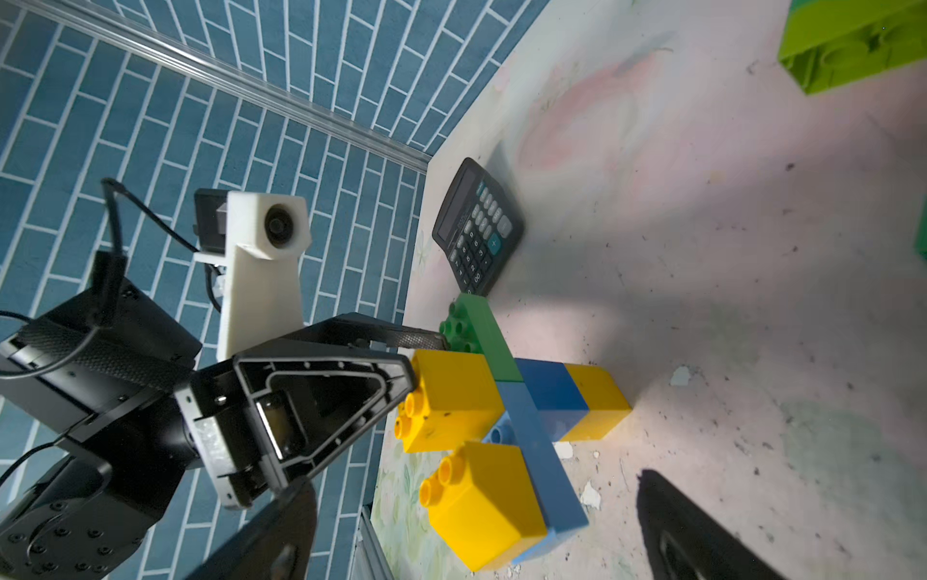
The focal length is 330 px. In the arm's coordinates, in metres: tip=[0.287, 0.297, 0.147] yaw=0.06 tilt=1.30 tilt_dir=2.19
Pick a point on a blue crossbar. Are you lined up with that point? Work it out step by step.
Blue crossbar: at (541, 452)
Where the gripper would land if it went straight down: (729, 490)
Offset right in the image ~ -0.026 m
Offset up in the image ~ 0.013 m
Image right, in the arm's axes = (cos(yaw), sin(yaw)) = (cos(0.06), sin(0.06)) = (0.998, 0.060)
Image up, in the arm's axes = (-sin(yaw), cos(yaw)) = (-0.060, 0.998)
Move = offset right * image right + offset up * image up = -0.026 * (0.998, 0.060) + 0.013 * (-0.060, 0.998) = (-0.027, 0.011) m
Target = tip + move = (0.287, 0.297) + (-0.027, 0.011) = (0.260, 0.308) m
Distance to move = sqrt((-0.027)**2 + 0.011**2) = 0.029 m
Lined up (within 0.02 m)? 0.029 >= 0.02, so no
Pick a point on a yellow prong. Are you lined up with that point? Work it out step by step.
Yellow prong: at (451, 396)
Where the gripper would land if it went straight down: (729, 490)
Offset right in the image ~ -0.036 m
Offset up in the image ~ 0.032 m
Image right, in the arm's axes = (cos(yaw), sin(yaw)) = (cos(0.06), sin(0.06)) = (0.998, 0.060)
Image up, in the arm's axes = (-sin(yaw), cos(yaw)) = (-0.060, 0.998)
Move = offset right * image right + offset up * image up = -0.036 * (0.998, 0.060) + 0.032 * (-0.060, 0.998) = (-0.038, 0.030) m
Target = tip + move = (0.287, 0.297) + (-0.038, 0.030) = (0.249, 0.327) m
Distance to move = sqrt((-0.038)**2 + 0.030**2) = 0.048 m
Lined up (within 0.02 m)? 0.048 >= 0.02, so no
